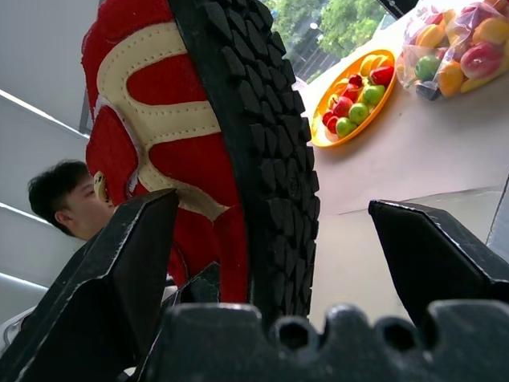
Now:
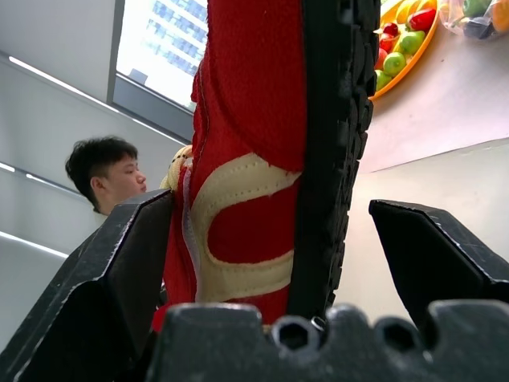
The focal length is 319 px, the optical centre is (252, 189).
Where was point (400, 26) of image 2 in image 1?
[363, 78]
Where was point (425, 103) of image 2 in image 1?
[385, 152]
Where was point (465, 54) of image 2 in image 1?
[419, 110]
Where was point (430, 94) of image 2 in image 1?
[390, 144]
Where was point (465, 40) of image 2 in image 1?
[418, 99]
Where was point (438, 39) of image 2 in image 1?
[396, 95]
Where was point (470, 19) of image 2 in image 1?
[421, 83]
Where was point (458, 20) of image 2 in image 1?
[412, 81]
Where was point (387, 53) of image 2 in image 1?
[352, 102]
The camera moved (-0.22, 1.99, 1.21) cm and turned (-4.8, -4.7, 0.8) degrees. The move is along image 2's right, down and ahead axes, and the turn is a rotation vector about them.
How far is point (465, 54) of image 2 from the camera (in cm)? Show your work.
Match in image 1: (419, 110)
Lens distortion: small
With the camera's turn undone = (419, 110) rotated by (4.8, 4.7, -0.8) degrees = (457, 74)
Shift in y = 74 - 54 = 20 px
Pixels from centre = 74 - 189 = -115 px
Depth = (focal length * move down - pixels from centre * move ahead) / shift = (319 * 1.99 - (-115) * 1.21) / 20 = (634.81 - (-139.15)) / 20 = 773.96 / 20 = 38.7 cm
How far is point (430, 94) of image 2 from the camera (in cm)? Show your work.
Match in image 1: (390, 144)
Lens distortion: small
With the camera's turn undone = (390, 144) rotated by (4.8, 4.7, -0.8) degrees = (424, 112)
Shift in y = 112 - 94 = 18 px
Pixels from centre = 112 - 189 = -77 px
Depth = (focal length * move down - pixels from centre * move ahead) / shift = (319 * 1.99 - (-77) * 1.21) / 18 = (634.81 - (-93.17)) / 18 = 727.98 / 18 = 40.4 cm
